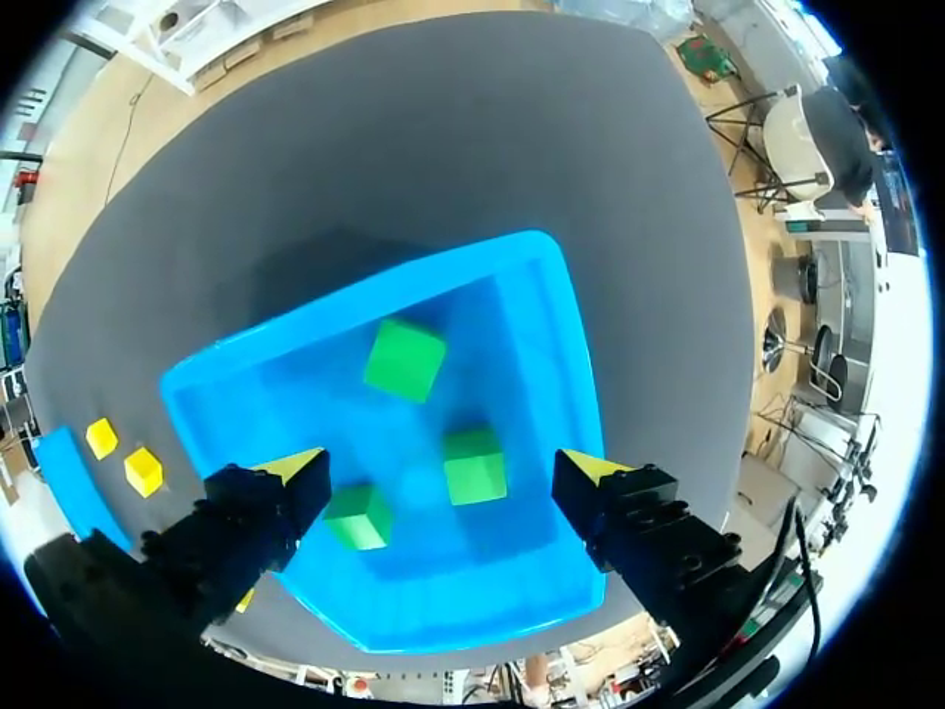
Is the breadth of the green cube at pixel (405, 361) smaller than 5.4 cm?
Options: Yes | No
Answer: Yes
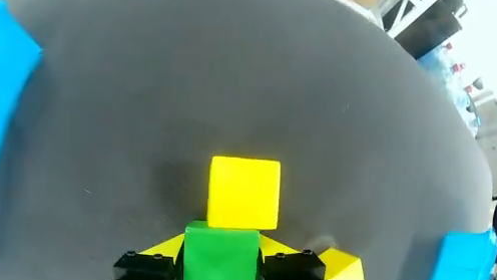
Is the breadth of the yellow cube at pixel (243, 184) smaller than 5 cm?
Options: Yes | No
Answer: Yes
